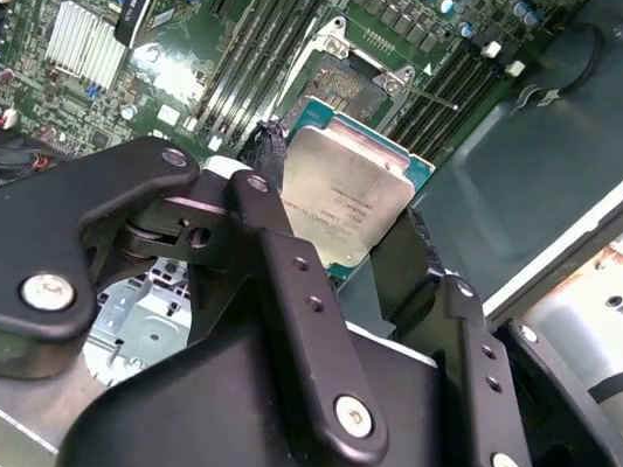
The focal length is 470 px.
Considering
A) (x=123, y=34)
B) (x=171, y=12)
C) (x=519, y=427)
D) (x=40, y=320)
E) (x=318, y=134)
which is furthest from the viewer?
(x=171, y=12)

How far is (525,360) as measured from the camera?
11.0 centimetres

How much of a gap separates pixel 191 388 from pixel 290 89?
275 mm

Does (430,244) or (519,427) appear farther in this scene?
(430,244)

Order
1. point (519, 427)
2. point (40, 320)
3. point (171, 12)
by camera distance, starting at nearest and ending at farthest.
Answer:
point (40, 320) < point (519, 427) < point (171, 12)

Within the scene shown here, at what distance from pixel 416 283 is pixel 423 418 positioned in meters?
0.06

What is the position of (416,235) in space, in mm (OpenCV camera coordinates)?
(33, 1, 147)

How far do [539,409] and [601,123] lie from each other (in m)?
0.17

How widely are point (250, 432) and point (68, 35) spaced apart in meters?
0.31

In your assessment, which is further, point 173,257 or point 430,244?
point 430,244

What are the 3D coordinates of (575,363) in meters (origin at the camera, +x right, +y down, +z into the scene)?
(0.212, 0.105, 0.376)

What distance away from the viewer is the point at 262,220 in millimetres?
100

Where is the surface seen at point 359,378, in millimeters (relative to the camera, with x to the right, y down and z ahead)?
(7, 22, 72)

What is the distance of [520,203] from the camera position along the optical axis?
24.9 cm

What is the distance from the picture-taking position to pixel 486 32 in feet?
0.95

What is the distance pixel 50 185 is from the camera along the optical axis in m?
0.08

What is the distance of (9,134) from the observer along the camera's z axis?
0.33 meters

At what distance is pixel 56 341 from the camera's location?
0.06 m

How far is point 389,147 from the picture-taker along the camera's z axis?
146 mm

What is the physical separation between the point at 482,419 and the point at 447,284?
51 millimetres

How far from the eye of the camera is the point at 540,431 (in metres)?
0.10

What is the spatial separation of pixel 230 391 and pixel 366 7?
0.898ft

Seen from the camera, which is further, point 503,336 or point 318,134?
point 318,134
